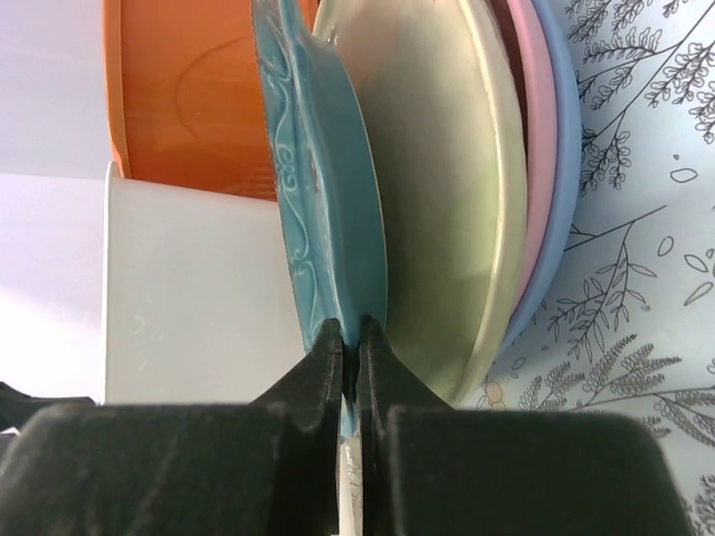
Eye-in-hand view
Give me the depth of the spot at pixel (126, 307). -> 259 millimeters
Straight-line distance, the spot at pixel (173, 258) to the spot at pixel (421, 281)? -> 193 millimeters
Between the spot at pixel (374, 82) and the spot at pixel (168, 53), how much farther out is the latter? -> 120 millimeters
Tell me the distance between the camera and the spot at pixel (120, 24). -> 270 millimeters
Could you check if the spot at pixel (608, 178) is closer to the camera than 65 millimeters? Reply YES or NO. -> NO
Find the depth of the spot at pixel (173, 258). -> 284 millimeters
